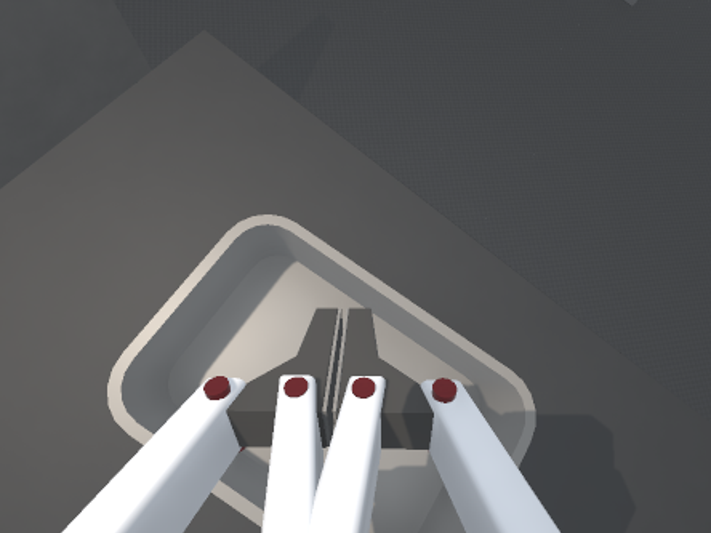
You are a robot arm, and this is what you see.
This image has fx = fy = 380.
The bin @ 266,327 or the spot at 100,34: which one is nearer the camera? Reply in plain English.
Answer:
Looking at the bin @ 266,327 and the spot at 100,34, the camera sits closer to the bin @ 266,327.
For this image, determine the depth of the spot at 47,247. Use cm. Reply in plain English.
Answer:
In camera coordinates, the spot at 47,247 has a depth of 31.2 cm.
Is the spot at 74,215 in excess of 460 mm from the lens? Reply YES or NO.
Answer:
NO.
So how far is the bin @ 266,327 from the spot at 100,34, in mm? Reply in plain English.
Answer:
The estimated distance from the spot at 100,34 to the bin @ 266,327 is 480 mm.
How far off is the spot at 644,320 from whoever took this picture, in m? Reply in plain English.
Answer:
From where the picture was taken, the spot at 644,320 is about 1.298 m away.
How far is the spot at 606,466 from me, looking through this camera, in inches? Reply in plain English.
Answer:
The spot at 606,466 lies at roughly 12.1 in from the camera.
